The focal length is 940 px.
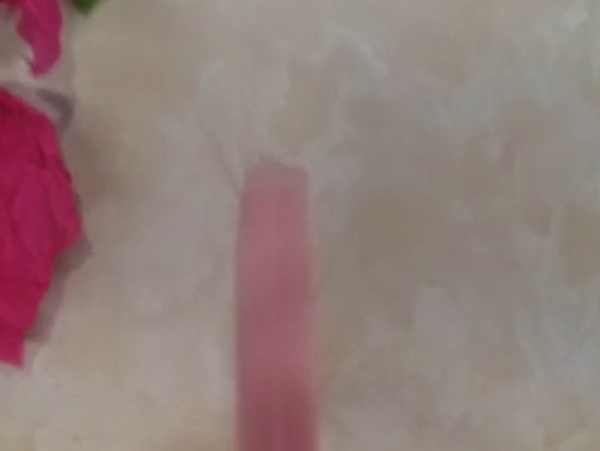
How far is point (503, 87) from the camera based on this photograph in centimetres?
28.7

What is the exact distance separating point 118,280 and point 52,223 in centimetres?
3.2

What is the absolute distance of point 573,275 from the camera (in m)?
0.290

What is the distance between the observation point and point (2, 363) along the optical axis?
0.750 ft

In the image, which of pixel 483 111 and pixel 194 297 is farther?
pixel 483 111

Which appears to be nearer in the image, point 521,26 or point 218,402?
point 218,402

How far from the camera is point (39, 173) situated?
0.216m

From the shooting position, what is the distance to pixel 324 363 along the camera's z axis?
259 millimetres

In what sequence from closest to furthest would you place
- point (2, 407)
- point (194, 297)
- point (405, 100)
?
point (2, 407) → point (194, 297) → point (405, 100)

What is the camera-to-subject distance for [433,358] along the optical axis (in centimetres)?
27.1

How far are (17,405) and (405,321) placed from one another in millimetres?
111

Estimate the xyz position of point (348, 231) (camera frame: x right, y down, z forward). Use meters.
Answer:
(0.014, 0.002, 0.264)

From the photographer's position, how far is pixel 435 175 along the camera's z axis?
0.904 ft

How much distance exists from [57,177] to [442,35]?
0.127m

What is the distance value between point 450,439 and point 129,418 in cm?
9.5

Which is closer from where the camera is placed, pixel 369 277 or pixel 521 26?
pixel 369 277

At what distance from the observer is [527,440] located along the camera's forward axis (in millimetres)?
280

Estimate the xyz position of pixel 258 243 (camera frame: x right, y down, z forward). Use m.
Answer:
(-0.011, 0.005, 0.254)

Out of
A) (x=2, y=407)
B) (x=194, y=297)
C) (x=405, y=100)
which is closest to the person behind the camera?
(x=2, y=407)

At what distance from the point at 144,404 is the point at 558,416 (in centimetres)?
13.0

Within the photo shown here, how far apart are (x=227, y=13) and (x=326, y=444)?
4.83 inches

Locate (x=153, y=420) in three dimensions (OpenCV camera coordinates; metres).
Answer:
(-0.038, 0.051, 0.241)

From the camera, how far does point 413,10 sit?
0.278m
